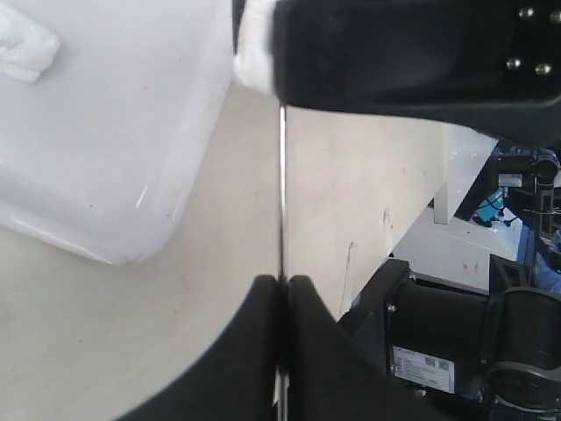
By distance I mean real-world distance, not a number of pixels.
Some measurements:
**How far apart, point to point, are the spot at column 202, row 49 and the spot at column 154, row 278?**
Approximately 11.9 cm

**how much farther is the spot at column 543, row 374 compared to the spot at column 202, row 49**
Approximately 12.0 cm

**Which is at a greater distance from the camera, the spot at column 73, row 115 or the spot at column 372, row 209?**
The spot at column 372, row 209

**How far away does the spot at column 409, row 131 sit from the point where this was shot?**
Approximately 56.3 cm

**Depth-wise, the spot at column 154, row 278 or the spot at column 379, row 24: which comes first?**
The spot at column 379, row 24

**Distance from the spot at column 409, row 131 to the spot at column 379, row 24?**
Approximately 50.4 cm

